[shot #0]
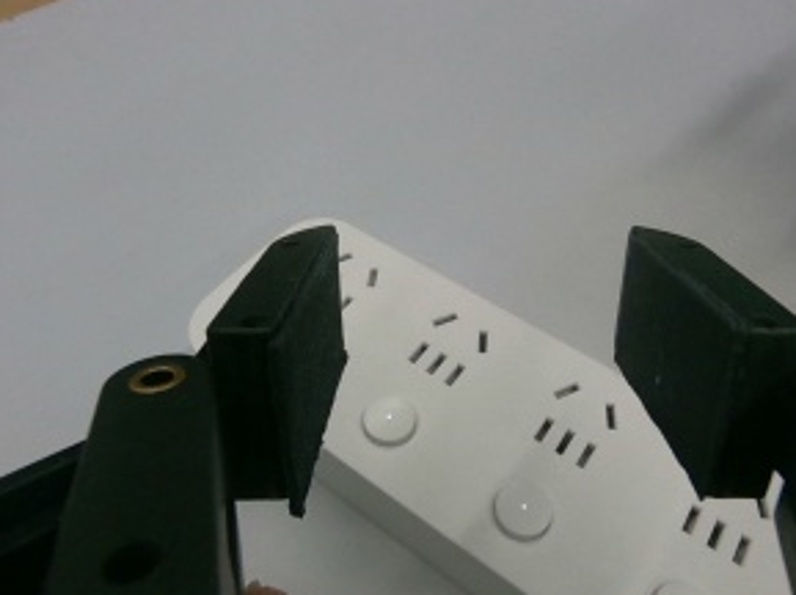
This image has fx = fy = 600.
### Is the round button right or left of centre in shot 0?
right

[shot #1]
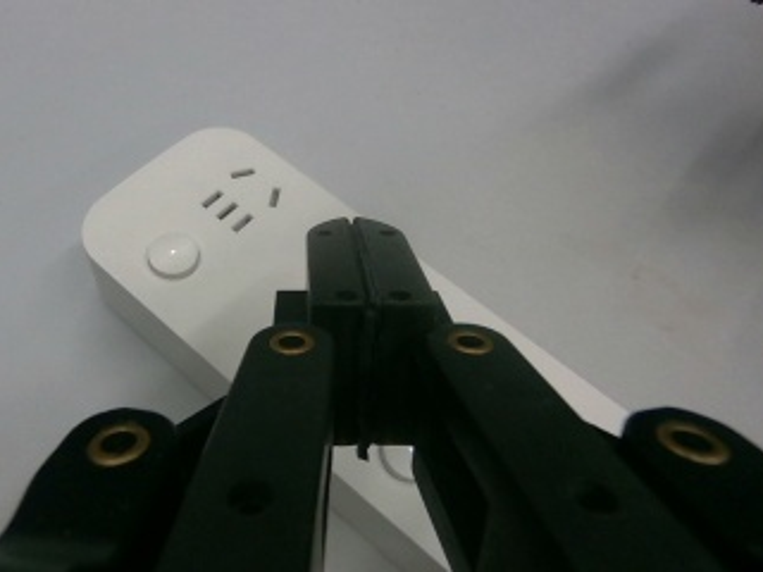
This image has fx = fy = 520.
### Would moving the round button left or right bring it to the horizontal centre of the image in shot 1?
right

